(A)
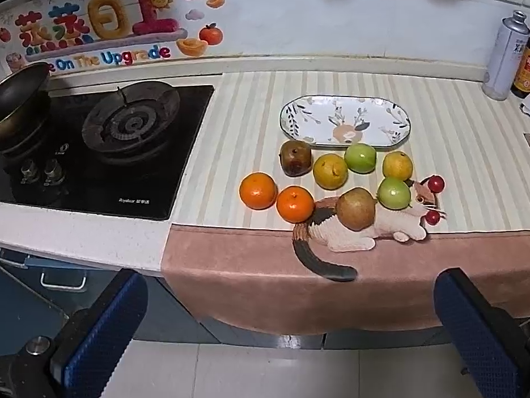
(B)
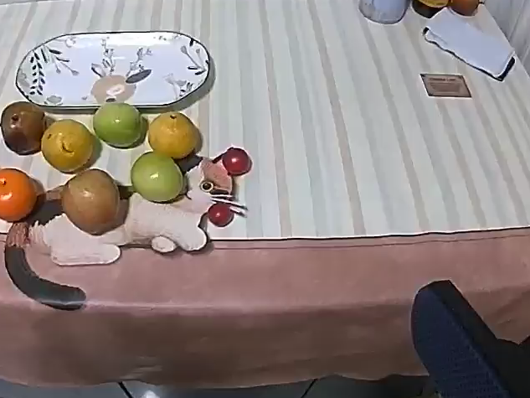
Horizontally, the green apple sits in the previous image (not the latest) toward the right.
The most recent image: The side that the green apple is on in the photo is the left.
